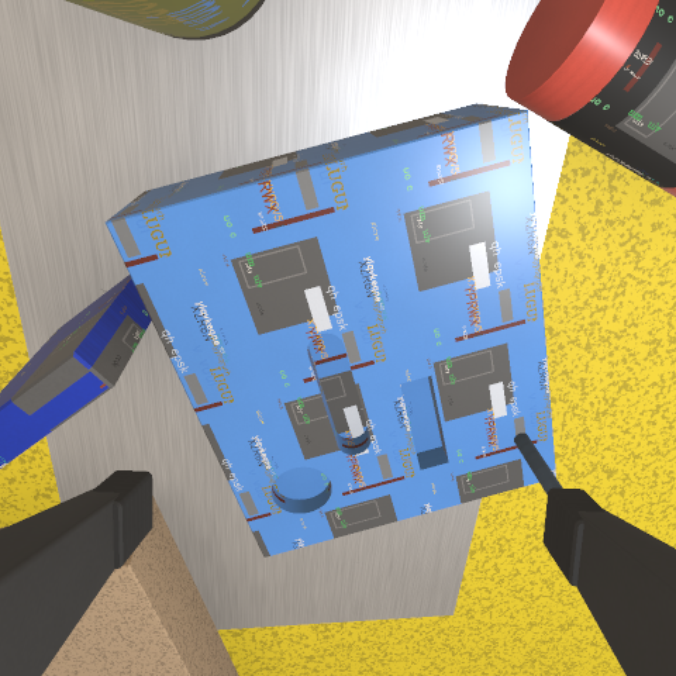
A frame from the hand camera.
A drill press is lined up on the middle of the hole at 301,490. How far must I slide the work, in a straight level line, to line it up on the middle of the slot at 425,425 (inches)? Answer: 2in.
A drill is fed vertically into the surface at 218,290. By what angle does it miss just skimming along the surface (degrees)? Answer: 90°.
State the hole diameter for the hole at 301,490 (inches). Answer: 1in.
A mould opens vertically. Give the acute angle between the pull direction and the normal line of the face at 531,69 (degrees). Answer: 90°.
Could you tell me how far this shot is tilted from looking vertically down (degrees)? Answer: 27°.
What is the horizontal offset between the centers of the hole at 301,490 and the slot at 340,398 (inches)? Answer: 2in.
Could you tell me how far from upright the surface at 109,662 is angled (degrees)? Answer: 90°.
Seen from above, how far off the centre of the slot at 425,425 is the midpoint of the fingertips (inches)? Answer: 2in.
